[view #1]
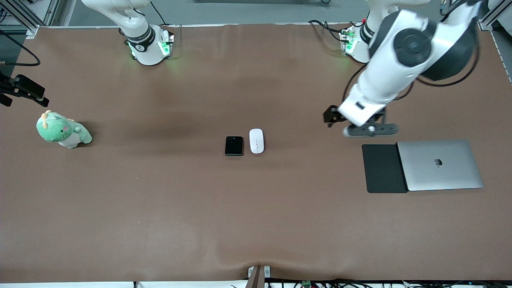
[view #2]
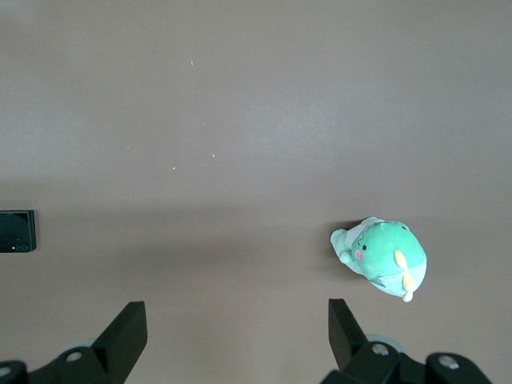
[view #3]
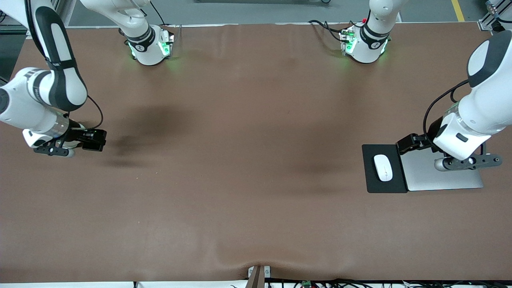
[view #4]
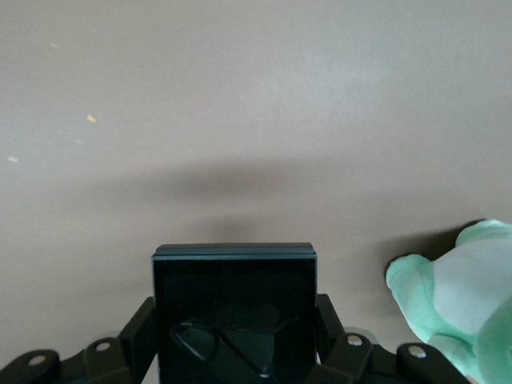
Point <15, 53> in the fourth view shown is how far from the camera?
0.250 m
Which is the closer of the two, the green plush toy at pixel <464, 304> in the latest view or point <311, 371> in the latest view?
point <311, 371> in the latest view
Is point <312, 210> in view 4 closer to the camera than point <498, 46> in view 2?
yes
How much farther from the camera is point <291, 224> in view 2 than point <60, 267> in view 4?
0.334 m
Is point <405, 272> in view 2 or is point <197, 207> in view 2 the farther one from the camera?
point <197, 207> in view 2
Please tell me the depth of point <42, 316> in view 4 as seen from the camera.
0.299 m
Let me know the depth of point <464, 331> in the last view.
0.169 m
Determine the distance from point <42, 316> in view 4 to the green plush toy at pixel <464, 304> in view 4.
0.355 m
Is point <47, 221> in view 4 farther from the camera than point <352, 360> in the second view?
yes
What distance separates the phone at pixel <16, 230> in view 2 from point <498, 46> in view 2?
0.996 m
